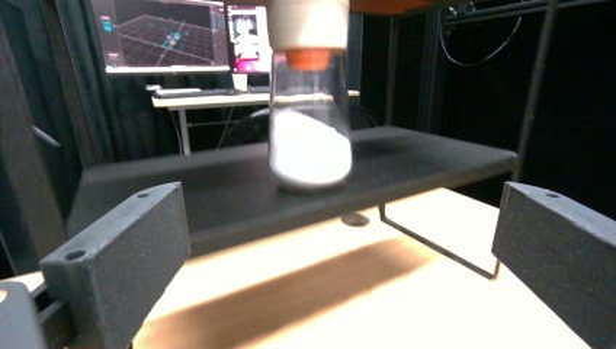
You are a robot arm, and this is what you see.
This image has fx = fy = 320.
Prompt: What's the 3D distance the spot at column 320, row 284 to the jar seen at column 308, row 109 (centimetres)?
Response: Just about 26.5 cm.

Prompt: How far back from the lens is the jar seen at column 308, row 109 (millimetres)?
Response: Estimated at 216 mm.

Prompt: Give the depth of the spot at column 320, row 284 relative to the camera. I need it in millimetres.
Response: It's about 405 mm away.

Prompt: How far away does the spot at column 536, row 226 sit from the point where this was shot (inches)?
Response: Roughly 3.1 in.

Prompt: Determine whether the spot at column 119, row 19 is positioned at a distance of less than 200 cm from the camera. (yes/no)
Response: Yes

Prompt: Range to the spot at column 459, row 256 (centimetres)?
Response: I'd estimate 44.6 cm.

